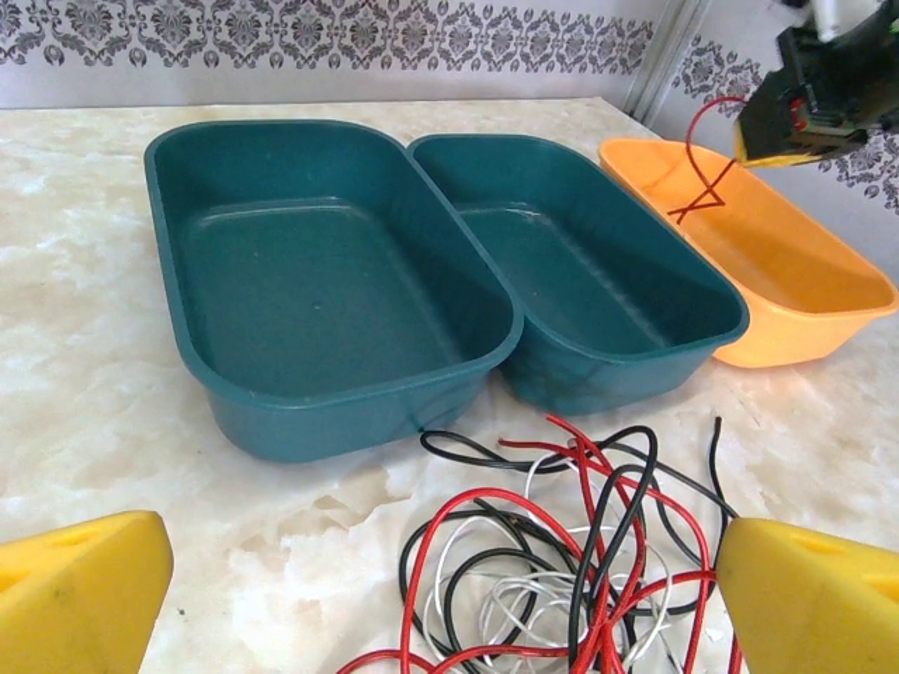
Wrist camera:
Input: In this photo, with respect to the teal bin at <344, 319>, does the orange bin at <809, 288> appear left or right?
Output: right
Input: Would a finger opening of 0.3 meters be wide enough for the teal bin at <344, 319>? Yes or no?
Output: yes
